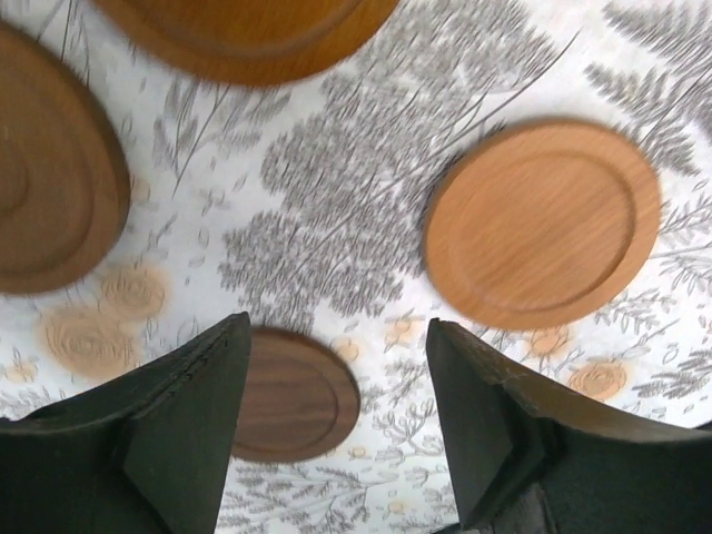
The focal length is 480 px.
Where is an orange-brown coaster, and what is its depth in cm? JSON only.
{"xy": [542, 223], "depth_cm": 18.2}
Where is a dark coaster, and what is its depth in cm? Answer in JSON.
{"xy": [295, 394], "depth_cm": 23.1}
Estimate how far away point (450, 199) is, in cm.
17.7
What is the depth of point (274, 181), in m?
0.18
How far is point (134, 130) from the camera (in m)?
0.17
